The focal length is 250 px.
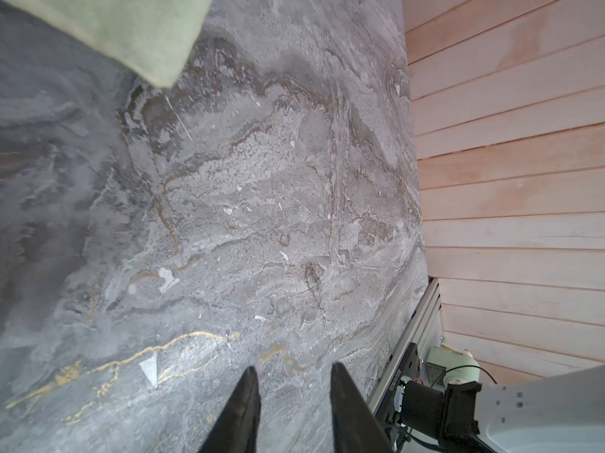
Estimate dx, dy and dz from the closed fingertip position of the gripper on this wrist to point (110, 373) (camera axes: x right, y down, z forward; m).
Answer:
(-0.098, 0.020, 0.036)

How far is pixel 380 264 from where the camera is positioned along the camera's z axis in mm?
390

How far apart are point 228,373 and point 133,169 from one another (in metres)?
0.14

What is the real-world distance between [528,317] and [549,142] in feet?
1.14

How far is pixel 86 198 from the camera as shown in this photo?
0.407ft

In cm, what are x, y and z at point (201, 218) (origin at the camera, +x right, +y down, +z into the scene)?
(-6.9, -0.5, 17.0)

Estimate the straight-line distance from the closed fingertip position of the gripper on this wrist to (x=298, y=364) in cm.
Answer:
16.5

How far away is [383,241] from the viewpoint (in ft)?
1.31

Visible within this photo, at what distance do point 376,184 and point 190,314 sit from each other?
30.4 cm

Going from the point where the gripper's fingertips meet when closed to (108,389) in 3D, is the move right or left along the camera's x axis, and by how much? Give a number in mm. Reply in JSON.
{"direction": "left", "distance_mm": 98}

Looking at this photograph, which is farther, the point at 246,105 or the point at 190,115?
the point at 246,105

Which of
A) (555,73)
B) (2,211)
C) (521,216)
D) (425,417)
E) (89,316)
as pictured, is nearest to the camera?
(2,211)

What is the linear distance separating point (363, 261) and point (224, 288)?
0.22m

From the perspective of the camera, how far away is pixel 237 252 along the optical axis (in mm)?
192

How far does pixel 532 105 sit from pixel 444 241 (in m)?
0.29

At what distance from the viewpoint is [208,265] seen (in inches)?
6.82

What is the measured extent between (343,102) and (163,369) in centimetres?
30.8

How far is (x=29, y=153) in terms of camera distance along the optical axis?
0.360ft

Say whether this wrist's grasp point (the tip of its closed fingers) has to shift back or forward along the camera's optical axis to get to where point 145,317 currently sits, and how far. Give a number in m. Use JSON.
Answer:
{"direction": "forward", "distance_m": 0.050}

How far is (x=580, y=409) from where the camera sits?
0.759 ft

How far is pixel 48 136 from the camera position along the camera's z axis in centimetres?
11.5

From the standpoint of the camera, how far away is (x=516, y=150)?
19.49 inches

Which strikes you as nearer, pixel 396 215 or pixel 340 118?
pixel 340 118

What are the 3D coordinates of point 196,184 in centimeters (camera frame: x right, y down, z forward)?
(-7.1, -2.6, 16.8)

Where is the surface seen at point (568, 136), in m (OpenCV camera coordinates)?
(0.454, -0.144, 0.452)

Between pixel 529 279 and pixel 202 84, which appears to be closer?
pixel 202 84

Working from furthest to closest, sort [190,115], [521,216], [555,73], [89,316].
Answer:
1. [521,216]
2. [555,73]
3. [190,115]
4. [89,316]
